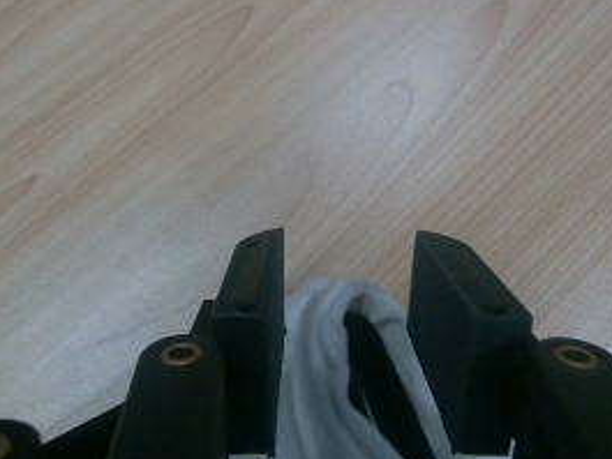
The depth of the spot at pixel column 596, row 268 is 14.9 cm.
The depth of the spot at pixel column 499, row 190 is 15.8 cm.
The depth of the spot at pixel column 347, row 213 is 15.8 cm.
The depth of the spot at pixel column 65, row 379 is 14.6 cm.
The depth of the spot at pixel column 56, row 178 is 16.6 cm.
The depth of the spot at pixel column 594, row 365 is 6.6 cm.
